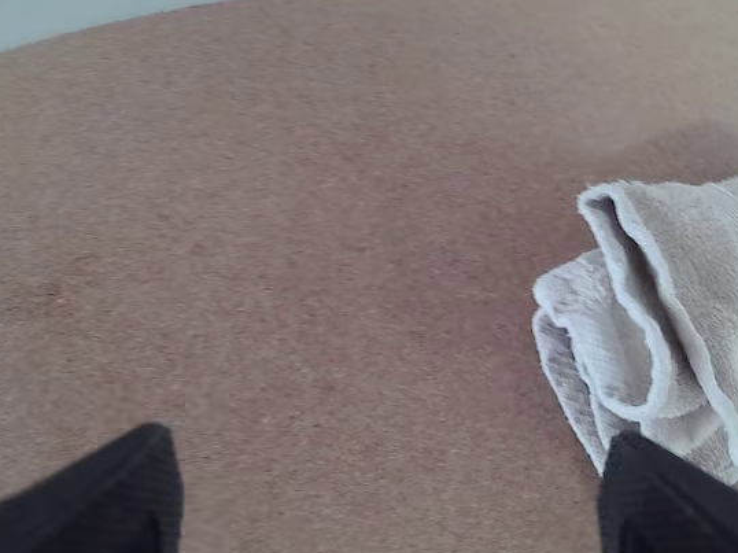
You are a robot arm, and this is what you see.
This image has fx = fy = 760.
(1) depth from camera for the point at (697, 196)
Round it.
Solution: 11 inches
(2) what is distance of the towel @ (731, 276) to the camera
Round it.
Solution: 10 inches
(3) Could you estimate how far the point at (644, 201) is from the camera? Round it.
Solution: 10 inches
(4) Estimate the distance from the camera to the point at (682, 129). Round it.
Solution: 14 inches
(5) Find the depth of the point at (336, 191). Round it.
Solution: 12 inches
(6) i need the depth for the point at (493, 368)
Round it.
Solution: 11 inches
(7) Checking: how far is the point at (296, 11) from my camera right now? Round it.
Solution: 13 inches
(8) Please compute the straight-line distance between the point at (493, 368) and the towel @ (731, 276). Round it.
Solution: 4 inches
